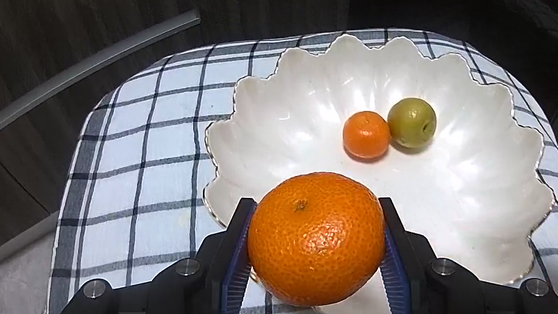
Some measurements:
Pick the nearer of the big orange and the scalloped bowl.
The big orange.

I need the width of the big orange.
4.1 cm.

